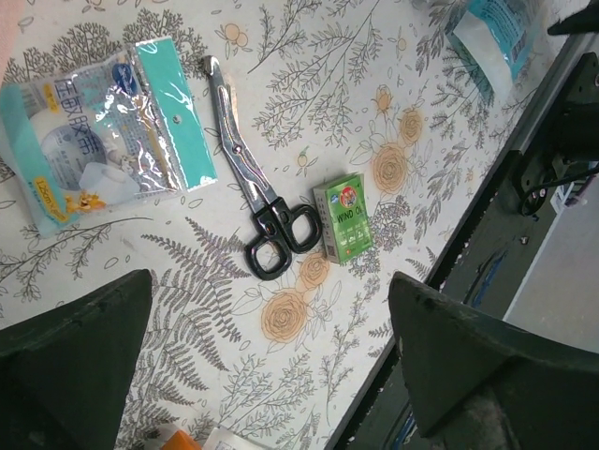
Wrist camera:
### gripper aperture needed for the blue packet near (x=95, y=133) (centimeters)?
9.3 centimeters

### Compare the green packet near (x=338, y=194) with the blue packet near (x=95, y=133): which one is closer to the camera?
The blue packet

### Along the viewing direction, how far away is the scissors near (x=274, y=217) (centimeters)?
27.4 centimeters

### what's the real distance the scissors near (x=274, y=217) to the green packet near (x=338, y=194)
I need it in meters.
0.049 meters

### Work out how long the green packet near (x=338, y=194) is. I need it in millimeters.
59 millimeters

